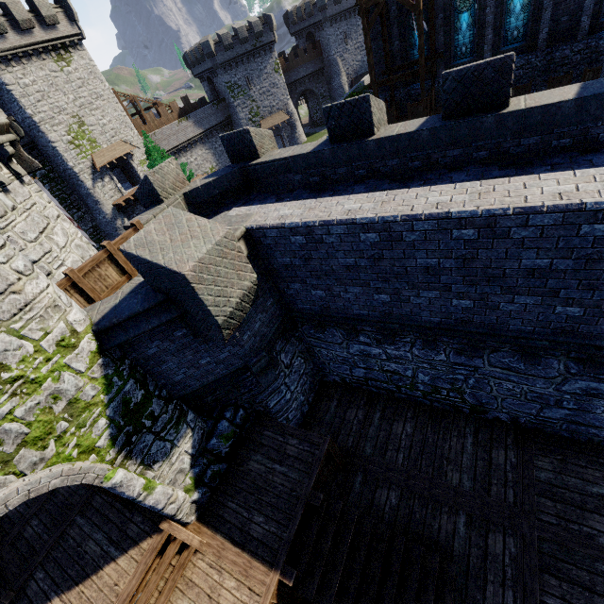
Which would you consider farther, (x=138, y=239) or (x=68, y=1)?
(x=68, y=1)

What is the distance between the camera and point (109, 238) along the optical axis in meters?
37.1

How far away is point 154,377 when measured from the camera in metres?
6.54

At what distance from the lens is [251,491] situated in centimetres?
737

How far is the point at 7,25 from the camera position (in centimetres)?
2650

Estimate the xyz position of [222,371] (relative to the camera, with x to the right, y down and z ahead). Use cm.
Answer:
(-186, 162, 706)

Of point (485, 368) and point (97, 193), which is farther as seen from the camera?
point (97, 193)

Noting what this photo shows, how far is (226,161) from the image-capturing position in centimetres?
4956

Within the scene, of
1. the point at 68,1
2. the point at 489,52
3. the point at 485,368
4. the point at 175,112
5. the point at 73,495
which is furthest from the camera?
the point at 175,112

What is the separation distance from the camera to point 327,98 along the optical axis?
5634 centimetres

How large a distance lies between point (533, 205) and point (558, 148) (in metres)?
4.10

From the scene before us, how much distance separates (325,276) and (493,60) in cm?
562

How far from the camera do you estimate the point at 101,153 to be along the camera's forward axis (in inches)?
1332

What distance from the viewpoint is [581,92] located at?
5992mm

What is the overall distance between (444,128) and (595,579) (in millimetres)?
10063

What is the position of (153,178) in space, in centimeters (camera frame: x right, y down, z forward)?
(-475, -394, 966)

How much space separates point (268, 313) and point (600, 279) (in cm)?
605

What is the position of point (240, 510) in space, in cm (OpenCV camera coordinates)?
(-146, 492, 714)

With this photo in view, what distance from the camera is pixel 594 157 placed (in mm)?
6102

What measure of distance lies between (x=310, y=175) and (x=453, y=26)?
2141 centimetres

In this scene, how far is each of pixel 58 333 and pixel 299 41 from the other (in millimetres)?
68811

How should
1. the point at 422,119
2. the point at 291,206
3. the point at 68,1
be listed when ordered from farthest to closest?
1. the point at 68,1
2. the point at 422,119
3. the point at 291,206

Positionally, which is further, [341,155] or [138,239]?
[341,155]
